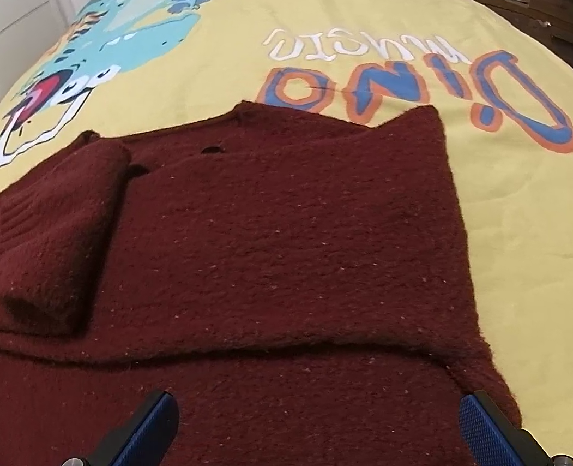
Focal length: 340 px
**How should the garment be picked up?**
Pinch a folded edge and lift gently.

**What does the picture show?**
A dark red knitted garment, partly folded, lies on a yellow sheet with a cartoon dinosaur and lettering, with two gripper tips at the bottom edge.

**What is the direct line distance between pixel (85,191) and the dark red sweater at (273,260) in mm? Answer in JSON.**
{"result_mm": 168}

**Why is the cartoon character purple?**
It isn't purple; it's light blue.

